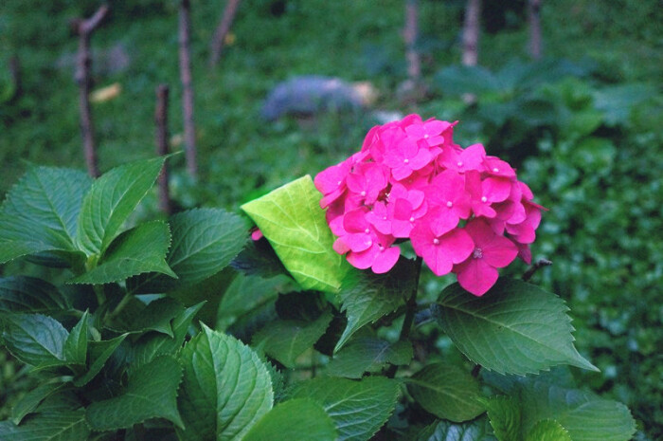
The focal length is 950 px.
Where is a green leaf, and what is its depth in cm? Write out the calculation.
Location: (509, 328)
Opposite edges: (431, 307), (596, 368)
Apparent size = sqrt((596 - 431)**2 + (368 - 307)**2) = 176 px
Real size ~ 12.4 cm
Depth = focal length * real size / apparent size = 950 * 12.4 / 176 = 66.9 cm
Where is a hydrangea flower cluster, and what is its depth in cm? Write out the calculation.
Location: (428, 204)
Opposite edges: (316, 175), (534, 230)
Apparent size = sqrt((534 - 316)**2 + (230 - 175)**2) = 225 px
Real size ~ 15.9 cm
Depth = focal length * real size / apparent size = 950 * 15.9 / 225 = 67.1 cm
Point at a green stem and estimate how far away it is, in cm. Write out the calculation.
Location: (407, 316)
Opposite edges: (391, 377), (421, 258)
Apparent size = sqrt((421 - 391)**2 + (377 - 258)**2) = 123 px
Real size ~ 9.3 cm
Depth = focal length * real size / apparent size = 950 * 9.3 / 123 = 71.8 cm
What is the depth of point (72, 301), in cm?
72.1
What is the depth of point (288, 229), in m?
0.72
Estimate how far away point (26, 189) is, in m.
0.74
